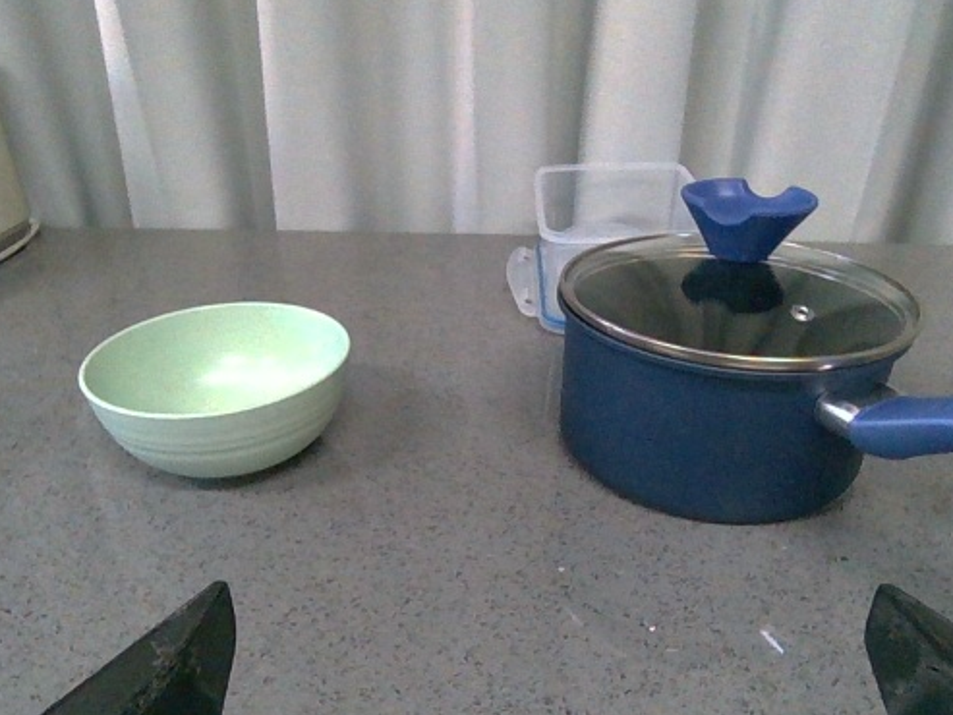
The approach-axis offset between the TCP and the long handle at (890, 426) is 7.2 in.
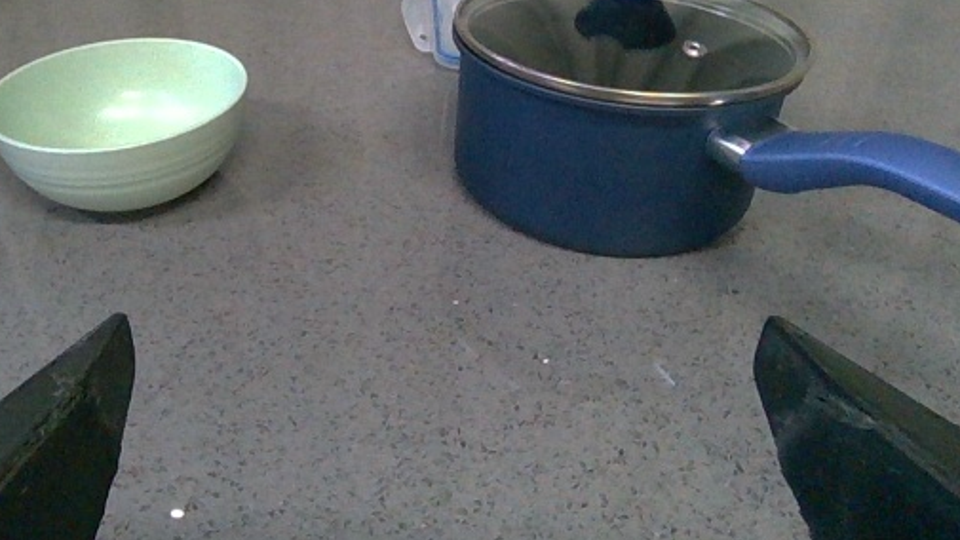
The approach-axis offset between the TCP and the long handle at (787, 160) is 7.1 in.
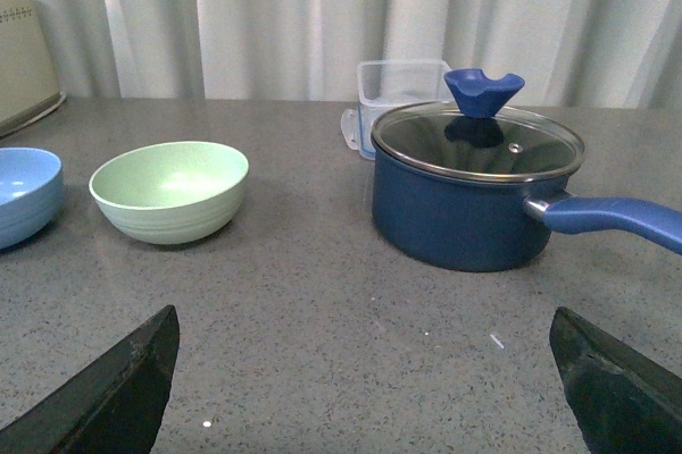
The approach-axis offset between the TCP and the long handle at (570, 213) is 7.1 in.
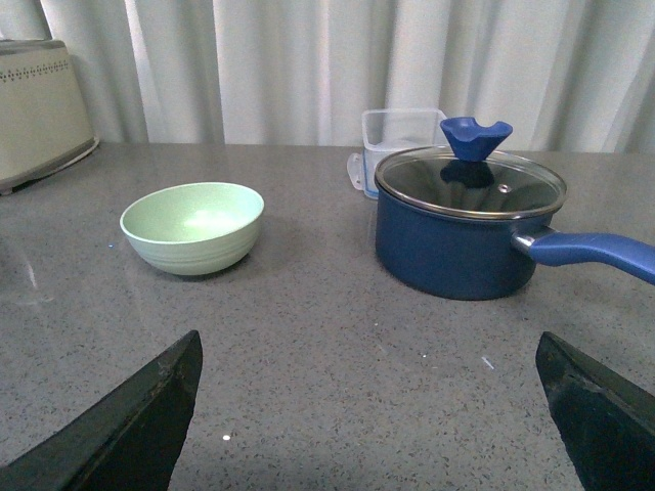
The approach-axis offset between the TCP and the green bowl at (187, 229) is 12.7 in.
